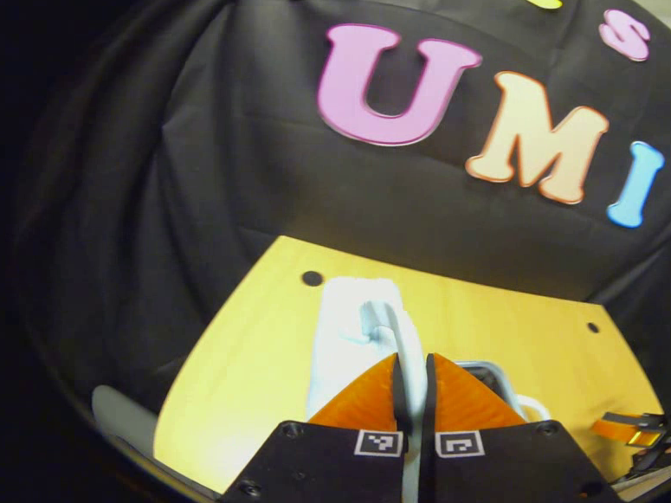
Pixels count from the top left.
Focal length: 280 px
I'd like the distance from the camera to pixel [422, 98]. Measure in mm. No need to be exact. 475 mm
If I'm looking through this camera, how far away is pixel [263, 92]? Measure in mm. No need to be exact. 548 mm
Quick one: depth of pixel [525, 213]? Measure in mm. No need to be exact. 558 mm
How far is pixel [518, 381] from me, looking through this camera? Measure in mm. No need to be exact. 410 mm
